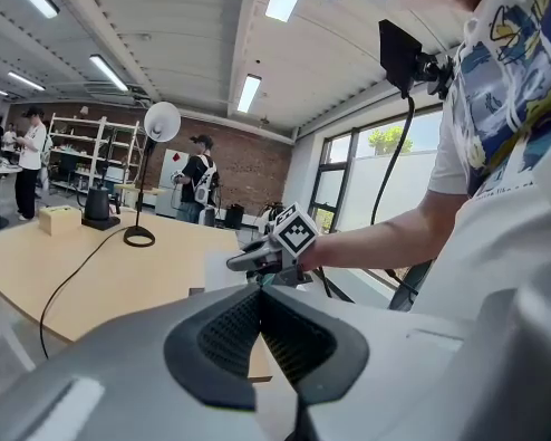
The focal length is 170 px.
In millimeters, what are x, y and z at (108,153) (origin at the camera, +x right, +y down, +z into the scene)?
(-3685, -1424, 2514)

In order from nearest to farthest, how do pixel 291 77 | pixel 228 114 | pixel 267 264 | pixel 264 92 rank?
pixel 267 264, pixel 291 77, pixel 264 92, pixel 228 114

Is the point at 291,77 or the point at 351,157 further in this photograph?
the point at 351,157

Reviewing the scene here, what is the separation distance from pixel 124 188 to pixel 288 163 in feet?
12.45

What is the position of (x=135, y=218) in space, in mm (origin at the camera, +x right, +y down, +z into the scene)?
(-864, 3, 844)

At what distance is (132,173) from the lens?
3.17 m

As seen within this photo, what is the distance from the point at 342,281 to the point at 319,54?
3.05m

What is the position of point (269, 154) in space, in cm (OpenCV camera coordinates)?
(-14.5, -174.4, 424.1)

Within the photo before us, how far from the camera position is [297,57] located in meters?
1.61

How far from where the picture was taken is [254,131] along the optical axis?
3857 millimetres

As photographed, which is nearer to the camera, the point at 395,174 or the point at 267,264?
the point at 267,264

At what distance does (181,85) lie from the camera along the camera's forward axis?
2471 millimetres

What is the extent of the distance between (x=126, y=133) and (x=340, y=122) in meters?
4.85

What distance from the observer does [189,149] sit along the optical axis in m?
3.60

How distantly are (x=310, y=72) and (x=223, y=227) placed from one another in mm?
3522

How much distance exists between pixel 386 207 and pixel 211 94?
3.85 metres

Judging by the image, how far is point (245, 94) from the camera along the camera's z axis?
217.2 centimetres

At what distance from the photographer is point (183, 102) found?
10.470 feet

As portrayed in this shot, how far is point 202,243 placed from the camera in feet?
2.77

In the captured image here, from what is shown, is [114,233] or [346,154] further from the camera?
[346,154]

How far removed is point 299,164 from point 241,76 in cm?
232.9

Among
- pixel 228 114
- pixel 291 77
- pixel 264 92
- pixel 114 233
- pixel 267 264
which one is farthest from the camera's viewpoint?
pixel 228 114

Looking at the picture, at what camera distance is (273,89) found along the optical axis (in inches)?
96.98
